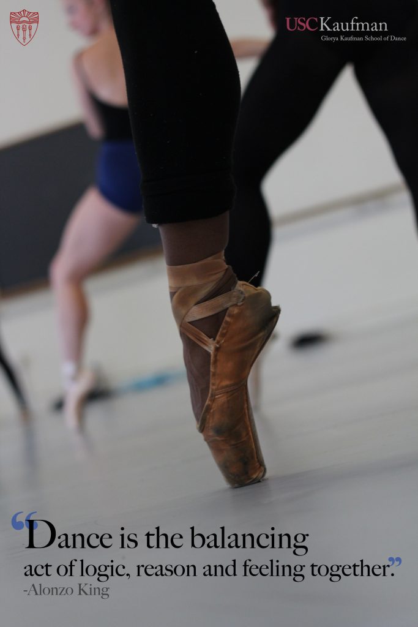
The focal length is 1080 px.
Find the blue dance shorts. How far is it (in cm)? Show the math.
Location: (120, 175)
Endpoints: (111, 139), (128, 212)
Apparent size = sqrt((128 - 111)**2 + (212 - 139)**2) = 75 px
True size ~ 27.0 cm
Distance from the camera = focal length * true size / apparent size = 1080 * 27.0 / 75 = 388.8 cm
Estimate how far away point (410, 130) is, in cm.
227.6
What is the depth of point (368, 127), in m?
5.738
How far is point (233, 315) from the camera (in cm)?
190.6
